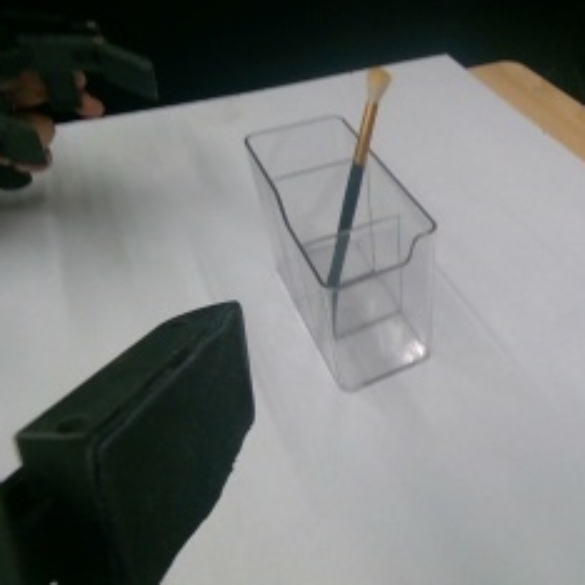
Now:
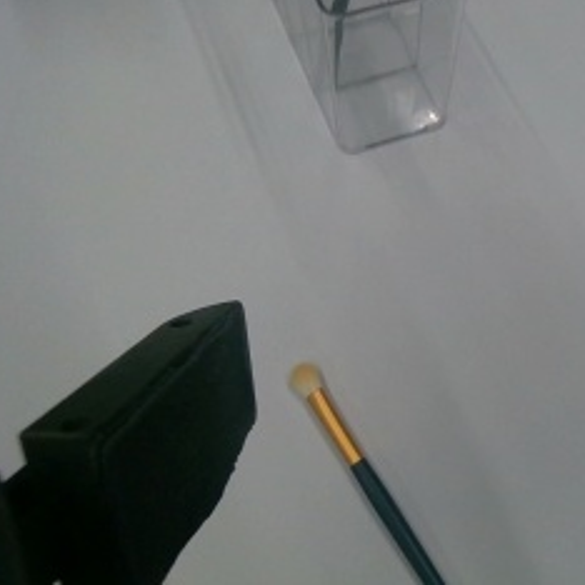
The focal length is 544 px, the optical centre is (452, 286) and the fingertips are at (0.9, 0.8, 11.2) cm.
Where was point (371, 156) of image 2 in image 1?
[368, 391]
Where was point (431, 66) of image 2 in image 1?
[413, 309]
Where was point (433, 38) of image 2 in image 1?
[413, 287]
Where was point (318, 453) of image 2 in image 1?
out of view
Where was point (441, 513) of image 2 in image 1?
out of view
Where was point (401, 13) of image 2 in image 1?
[385, 275]
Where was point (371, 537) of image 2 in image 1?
out of view
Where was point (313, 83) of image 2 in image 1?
[315, 336]
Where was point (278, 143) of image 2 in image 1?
[286, 390]
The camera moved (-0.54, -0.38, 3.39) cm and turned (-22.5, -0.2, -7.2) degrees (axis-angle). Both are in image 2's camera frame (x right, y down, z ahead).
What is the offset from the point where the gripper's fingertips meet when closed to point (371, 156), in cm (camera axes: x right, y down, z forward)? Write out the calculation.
Match in image 1: (368, 391)
Lens distortion: small
Corrected for the turn = (368, 391) rotated by (22.5, 0.2, 7.2) degrees = (371, 164)
Disparity in y = 164 - 156 = 8 px, too small to triangulate
Depth ≈ 27.9 cm
Right of the camera = (x - centre x) · depth / focal length = (371 - 452) · 27.9 / 544 = -4.2 cm
Down from the camera = (y - centre y) · depth / focal length = (156 - 286) · 27.9 / 544 = -6.7 cm
Offset = (right, down, depth) - fingertips = (-4.2, -6.7, 27.9) - (0.9, 0.8, 11.2) = (-5.1, -7.5, 16.7) cm
Is that point where the fingertips would close? no
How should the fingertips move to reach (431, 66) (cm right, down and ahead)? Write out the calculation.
Match in image 1: (413, 309)
Lens distortion: small, but the point shifts too little to triangulate reliably
Depth ≈ 24.4 cm
Right of the camera = (x - centre x) · depth / focal length = (431 - 452) · 24.4 / 544 = -0.9 cm
Down from the camera = (y - centre y) · depth / focal length = (66 - 286) · 24.4 / 544 = -9.9 cm
Offset = (right, down, depth) - fingertips = (-0.9, -9.9, 24.4) - (0.9, 0.8, 11.2) = (-1.8, -10.7, 13.2) cm
Is that point where the fingertips would close? no
